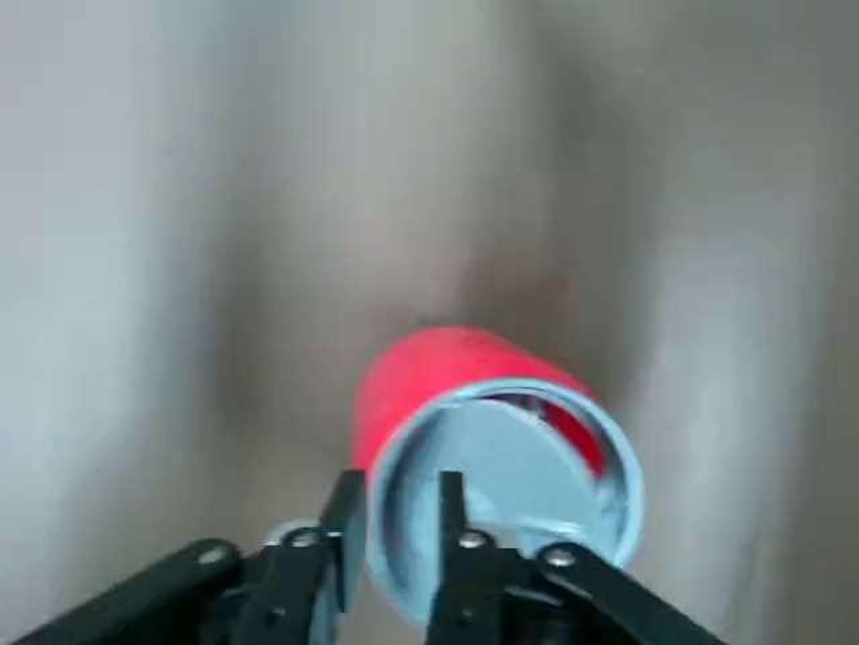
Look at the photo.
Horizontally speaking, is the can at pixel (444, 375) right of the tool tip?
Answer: yes
